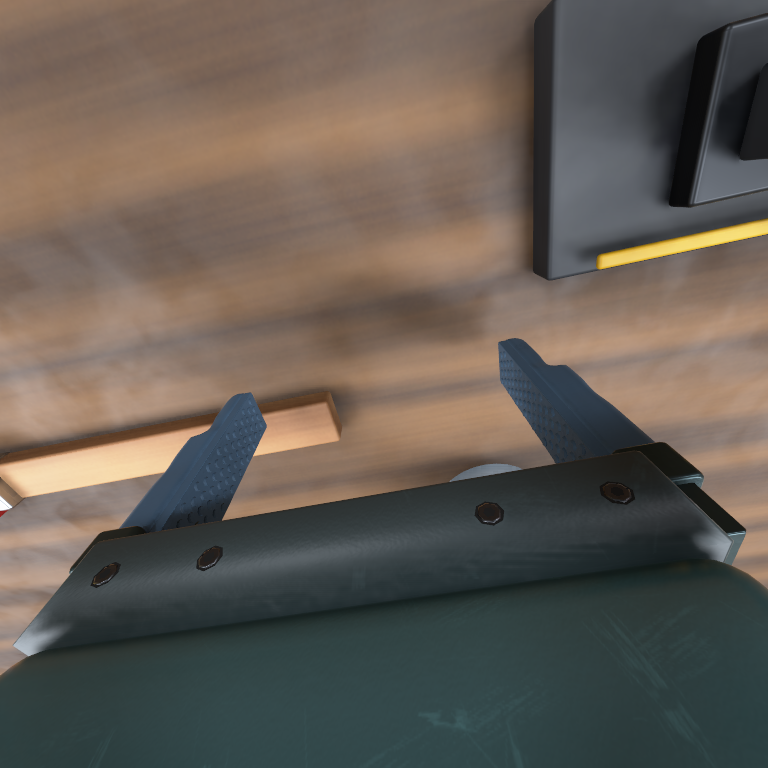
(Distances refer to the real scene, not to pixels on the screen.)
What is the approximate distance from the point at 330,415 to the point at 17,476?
199 mm

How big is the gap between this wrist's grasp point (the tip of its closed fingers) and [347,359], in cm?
3.9

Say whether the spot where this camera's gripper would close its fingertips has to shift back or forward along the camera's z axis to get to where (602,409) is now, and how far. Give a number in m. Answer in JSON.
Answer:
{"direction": "back", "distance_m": 0.061}

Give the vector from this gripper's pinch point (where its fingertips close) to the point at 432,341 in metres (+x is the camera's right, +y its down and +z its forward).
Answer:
(0.030, -0.024, 0.027)

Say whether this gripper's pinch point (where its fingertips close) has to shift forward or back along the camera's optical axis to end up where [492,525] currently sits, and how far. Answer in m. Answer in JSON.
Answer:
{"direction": "back", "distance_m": 0.098}

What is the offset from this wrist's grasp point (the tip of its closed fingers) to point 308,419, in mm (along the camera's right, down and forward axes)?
(-38, 19, 34)

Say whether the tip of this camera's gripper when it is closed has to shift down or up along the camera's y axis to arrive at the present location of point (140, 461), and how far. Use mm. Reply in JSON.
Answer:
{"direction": "down", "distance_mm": 45}

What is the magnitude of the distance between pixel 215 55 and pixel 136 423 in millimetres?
187

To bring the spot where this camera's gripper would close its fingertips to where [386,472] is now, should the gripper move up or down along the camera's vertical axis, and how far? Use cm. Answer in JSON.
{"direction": "down", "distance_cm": 5.8}

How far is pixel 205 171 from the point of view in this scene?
0.141 meters

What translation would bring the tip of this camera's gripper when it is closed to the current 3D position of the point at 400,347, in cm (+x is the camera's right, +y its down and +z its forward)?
(1.3, -2.1, 2.9)

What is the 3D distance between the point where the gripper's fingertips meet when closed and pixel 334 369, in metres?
0.043

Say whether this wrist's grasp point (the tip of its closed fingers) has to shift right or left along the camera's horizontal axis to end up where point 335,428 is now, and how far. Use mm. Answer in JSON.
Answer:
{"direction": "left", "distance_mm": 24}

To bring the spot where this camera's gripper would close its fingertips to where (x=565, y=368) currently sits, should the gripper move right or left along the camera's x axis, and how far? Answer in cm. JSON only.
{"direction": "right", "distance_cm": 6.5}

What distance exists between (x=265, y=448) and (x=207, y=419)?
0.121 ft

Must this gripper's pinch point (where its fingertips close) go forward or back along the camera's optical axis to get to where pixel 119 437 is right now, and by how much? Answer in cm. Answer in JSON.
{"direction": "forward", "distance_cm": 4.6}

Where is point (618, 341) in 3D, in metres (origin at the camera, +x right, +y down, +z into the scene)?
(0.126, -0.023, 0.181)

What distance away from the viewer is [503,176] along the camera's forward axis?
14.3 centimetres

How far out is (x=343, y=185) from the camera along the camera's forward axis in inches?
5.67

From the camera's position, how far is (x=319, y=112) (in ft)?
0.433
